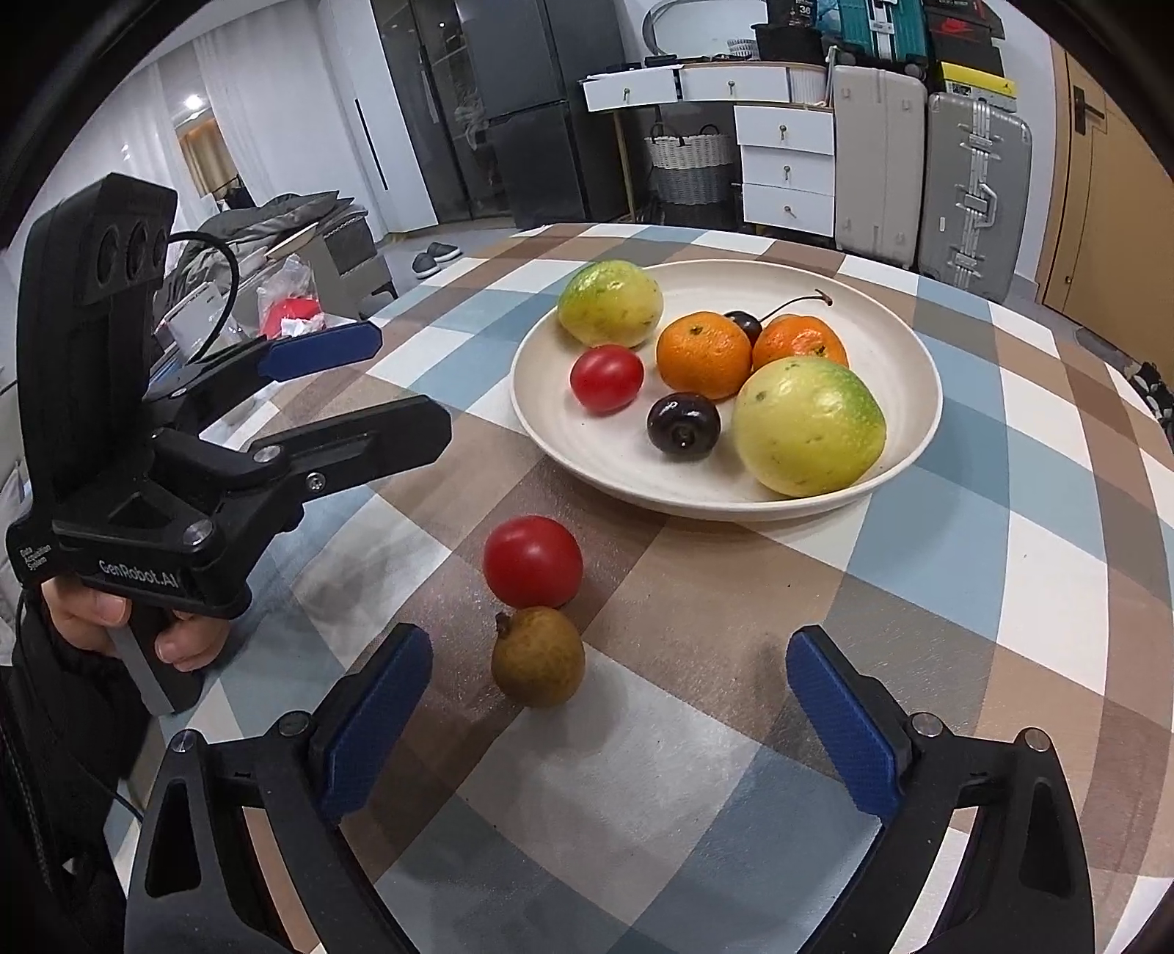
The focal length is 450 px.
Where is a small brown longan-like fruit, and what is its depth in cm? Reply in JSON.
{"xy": [538, 656], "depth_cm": 11.0}
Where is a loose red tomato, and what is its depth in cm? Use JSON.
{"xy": [532, 561], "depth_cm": 13.0}
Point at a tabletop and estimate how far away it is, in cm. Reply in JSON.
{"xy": [954, 587], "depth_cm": 12.4}
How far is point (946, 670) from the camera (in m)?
0.107
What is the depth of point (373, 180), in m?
2.390
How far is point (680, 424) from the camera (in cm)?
16.3
